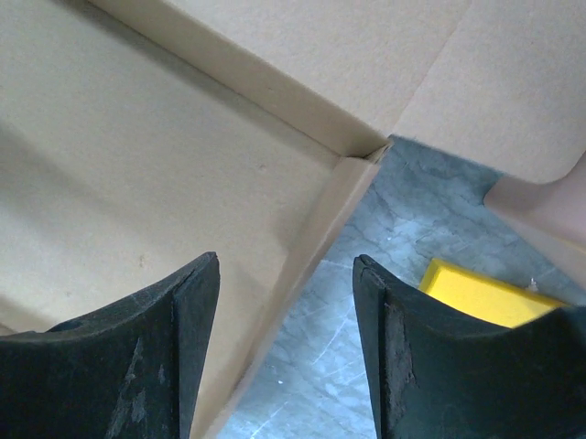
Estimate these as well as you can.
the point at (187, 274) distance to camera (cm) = 12
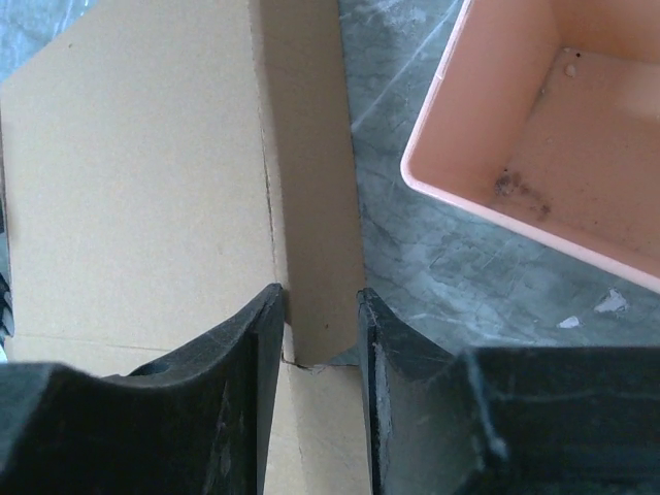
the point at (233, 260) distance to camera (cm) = 16
